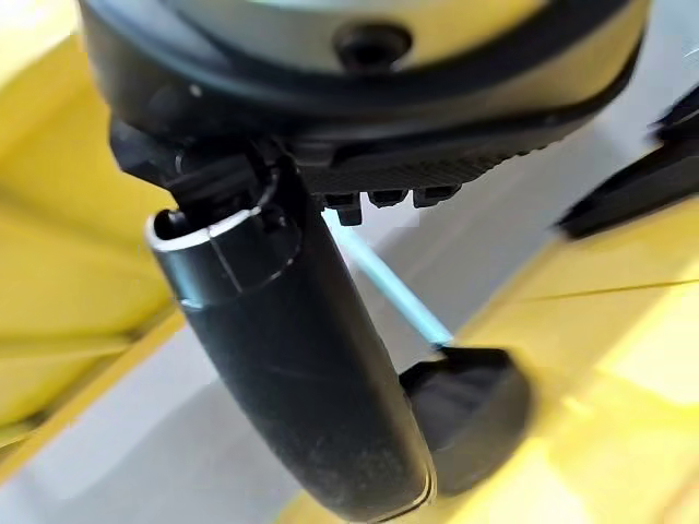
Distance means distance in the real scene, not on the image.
Prompt: What's the as-the-crow-flies distance from the spot at pixel 462,180 to the spot at pixel 134,23? No need to be exact.
Response: About 7 centimeters, straight-line.

Prompt: Checking: how far is the spot at pixel 390,168 from my camera right now? No need to be exact.
Response: The spot at pixel 390,168 sits about 7 centimeters away.

Prompt: Is the spot at pixel 232,323 at less than 3.6 centimeters from the camera? Reply YES or NO.
Response: NO

Prompt: Check if the spot at pixel 462,180 is closer to camera than the spot at pixel 501,35. Reply YES or NO.
Response: NO

Prompt: Work out how far the spot at pixel 352,469 is from the camera's viewpoint. No need to be exact.
Response: That's 8 centimeters.

